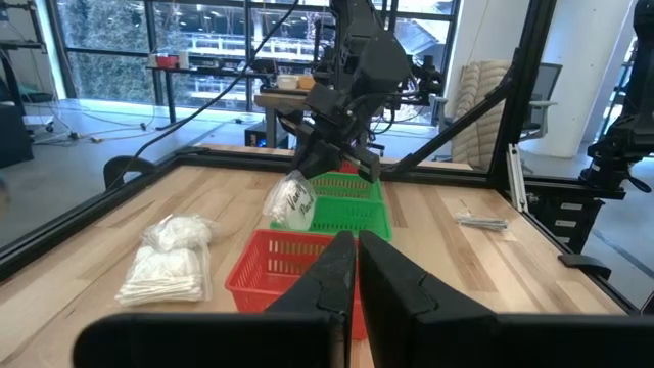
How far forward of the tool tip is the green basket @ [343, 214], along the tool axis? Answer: 14.4 inches
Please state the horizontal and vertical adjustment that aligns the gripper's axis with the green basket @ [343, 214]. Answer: right by 0.4 inches, down by 6.2 inches
